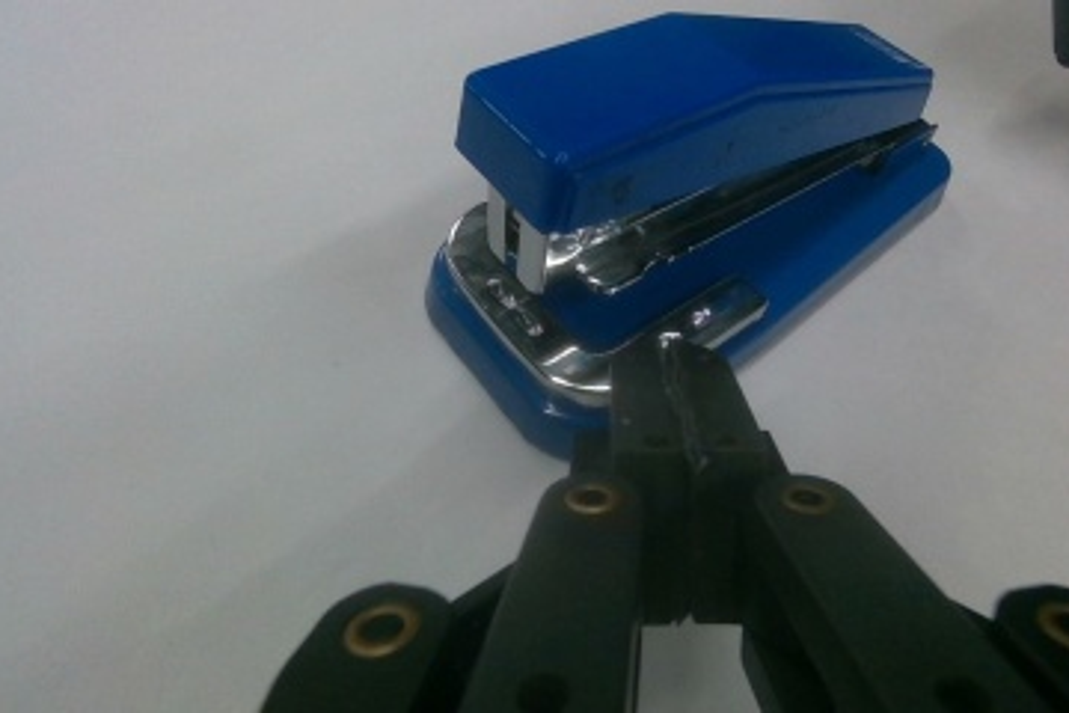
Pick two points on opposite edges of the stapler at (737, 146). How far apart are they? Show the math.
Physical size ~ 11.2 cm
Opposite edges: (429, 311), (906, 57)
Apparent size = sqrt((906 - 429)**2 + (311 - 57)**2) = 540 px
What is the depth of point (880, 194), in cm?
15.5
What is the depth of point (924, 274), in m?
0.16
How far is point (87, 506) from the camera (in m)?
0.10
